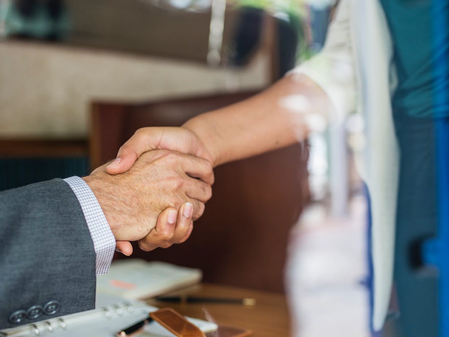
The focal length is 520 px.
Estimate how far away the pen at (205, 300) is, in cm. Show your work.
Edges: (156, 297), (256, 302)
Physical size parallel to the image plane ≈ 17.7 cm
Size in pixels = √((256 - 156)² + (302 - 297)²) = 100 px
Distance = focal length × physical size / size in pixels = 520 × 17.7 / 100 = 92.0 cm
